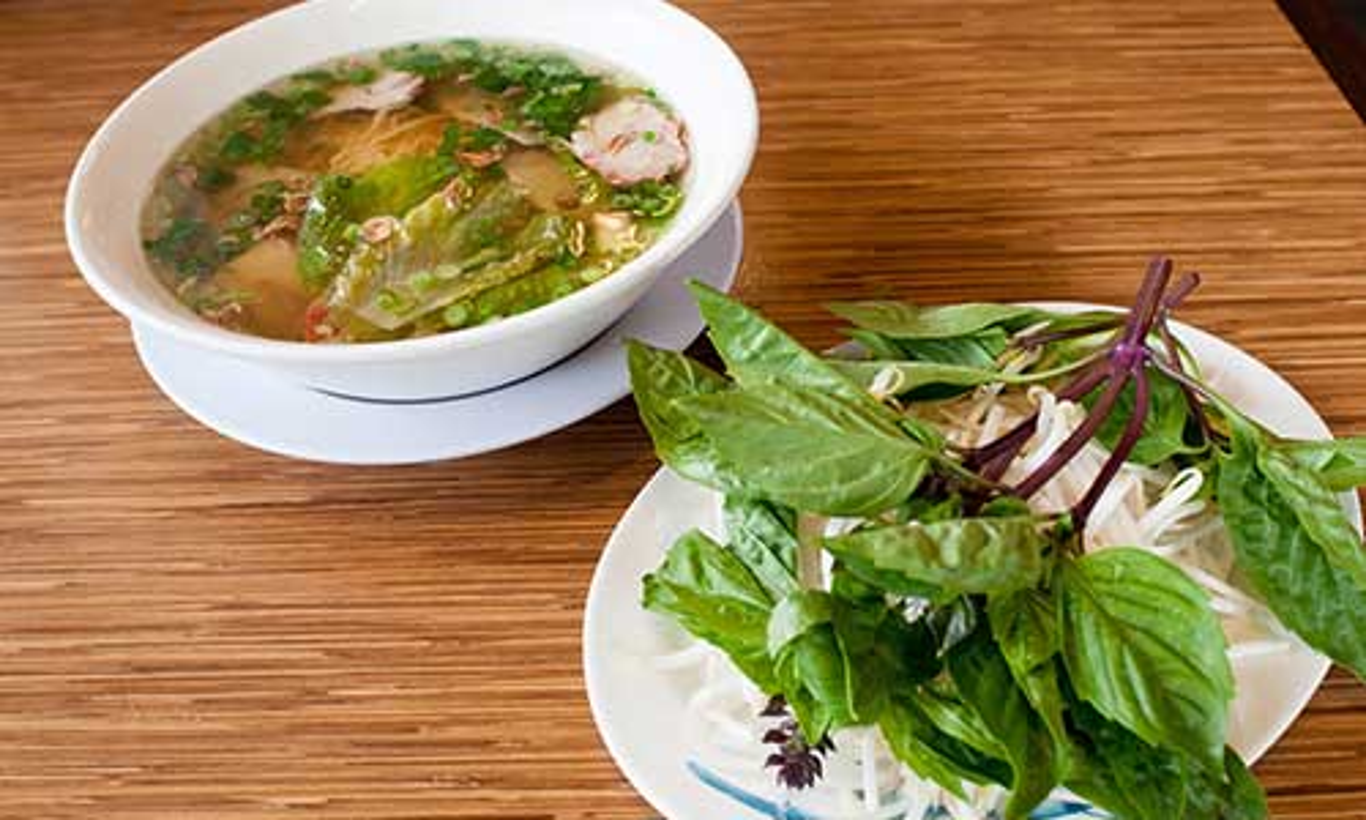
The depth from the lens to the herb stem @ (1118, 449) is 21.0 inches.
